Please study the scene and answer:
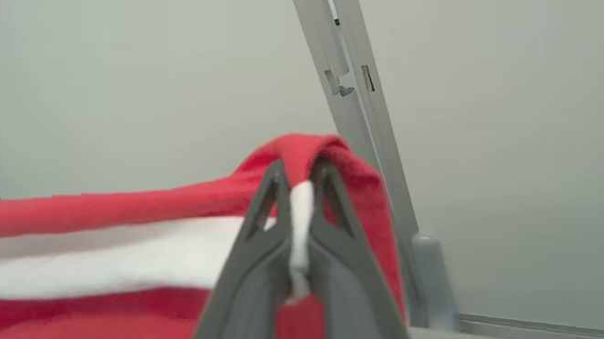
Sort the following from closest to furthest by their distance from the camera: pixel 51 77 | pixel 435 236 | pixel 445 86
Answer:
pixel 445 86
pixel 435 236
pixel 51 77

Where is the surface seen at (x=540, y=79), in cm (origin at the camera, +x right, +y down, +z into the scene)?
(24.8, -9.4, 46.7)

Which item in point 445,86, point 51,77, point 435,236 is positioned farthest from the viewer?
point 51,77

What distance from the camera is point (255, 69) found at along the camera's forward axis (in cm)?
60.4

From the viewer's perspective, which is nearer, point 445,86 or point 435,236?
point 445,86

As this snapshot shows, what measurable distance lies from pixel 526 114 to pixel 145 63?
0.530 m

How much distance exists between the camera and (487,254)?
2.068ft

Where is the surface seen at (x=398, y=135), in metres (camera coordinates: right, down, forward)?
(0.124, -0.043, 0.577)

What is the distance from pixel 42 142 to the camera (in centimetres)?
92.6

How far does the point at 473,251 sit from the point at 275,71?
36.7 centimetres

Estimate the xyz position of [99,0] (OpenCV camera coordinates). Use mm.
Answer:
(-301, -252, 639)

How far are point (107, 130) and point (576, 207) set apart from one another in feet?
2.427

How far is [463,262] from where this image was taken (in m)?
0.656

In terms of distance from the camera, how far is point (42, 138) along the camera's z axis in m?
0.917

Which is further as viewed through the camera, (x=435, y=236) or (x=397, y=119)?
(x=435, y=236)

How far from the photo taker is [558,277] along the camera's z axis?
1.980ft

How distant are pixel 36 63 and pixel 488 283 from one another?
2.743 ft

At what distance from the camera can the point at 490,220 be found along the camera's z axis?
1.951ft

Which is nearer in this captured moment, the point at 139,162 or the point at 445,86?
the point at 445,86

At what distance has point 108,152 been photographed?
84.6 cm

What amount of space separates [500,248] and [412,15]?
33.5cm

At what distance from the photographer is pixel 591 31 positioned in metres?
0.422

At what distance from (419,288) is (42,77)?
2.484 feet
